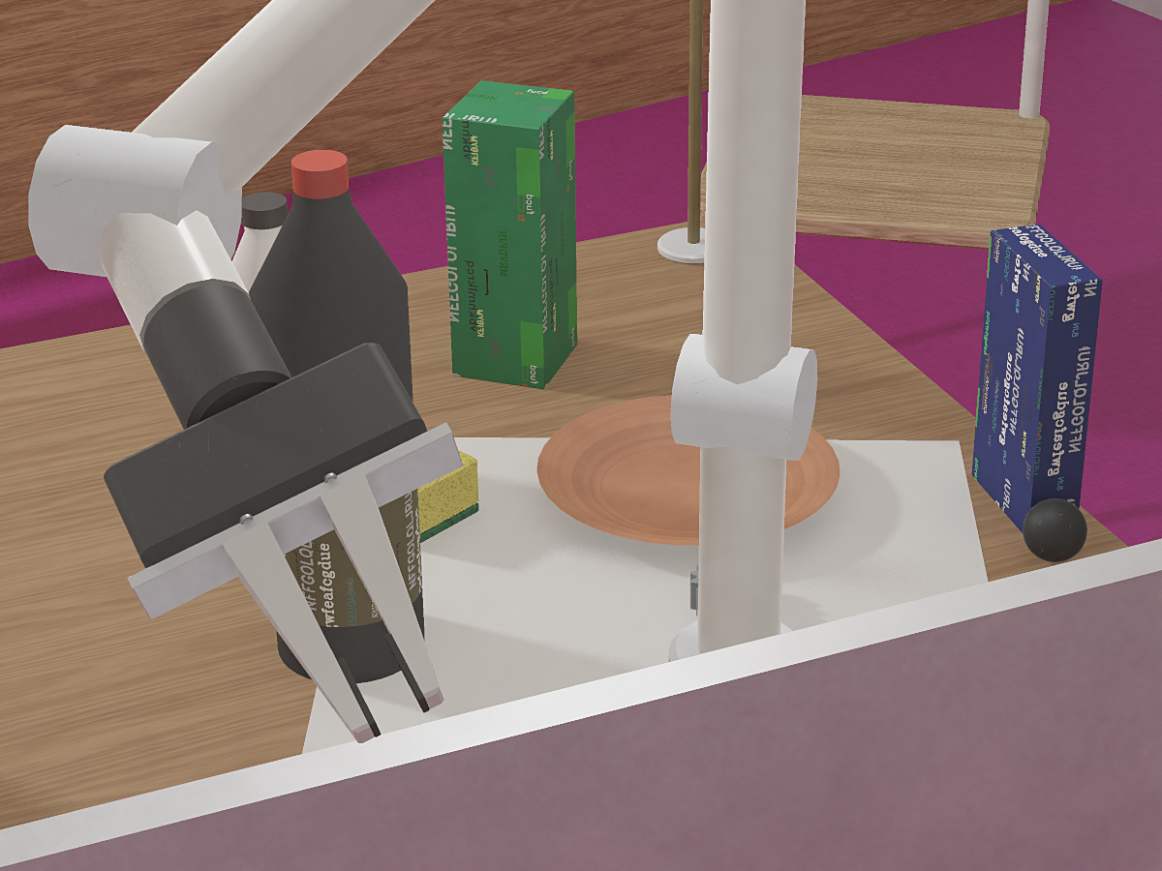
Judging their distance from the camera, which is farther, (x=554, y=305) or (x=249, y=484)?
(x=554, y=305)

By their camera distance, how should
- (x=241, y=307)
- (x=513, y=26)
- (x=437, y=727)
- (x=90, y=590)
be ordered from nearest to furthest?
(x=437, y=727), (x=241, y=307), (x=90, y=590), (x=513, y=26)

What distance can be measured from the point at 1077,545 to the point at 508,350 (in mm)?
441

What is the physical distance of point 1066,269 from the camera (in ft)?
4.912

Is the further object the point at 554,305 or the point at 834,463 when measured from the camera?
the point at 554,305

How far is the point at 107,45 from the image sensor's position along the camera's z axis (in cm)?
403.6

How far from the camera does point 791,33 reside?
121.0cm

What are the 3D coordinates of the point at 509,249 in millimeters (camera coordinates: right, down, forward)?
(-49, -129, 1704)

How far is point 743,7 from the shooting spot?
1.199m

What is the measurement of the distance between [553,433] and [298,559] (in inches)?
13.25

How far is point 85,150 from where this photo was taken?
987 millimetres

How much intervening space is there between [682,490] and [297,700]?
325 millimetres

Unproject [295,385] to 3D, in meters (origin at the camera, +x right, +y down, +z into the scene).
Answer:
(-0.107, -0.019, 0.922)

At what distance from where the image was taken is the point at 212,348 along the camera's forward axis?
928mm

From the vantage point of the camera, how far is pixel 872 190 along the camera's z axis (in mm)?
3174

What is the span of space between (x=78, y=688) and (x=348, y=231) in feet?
1.068

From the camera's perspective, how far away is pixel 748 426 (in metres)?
1.293
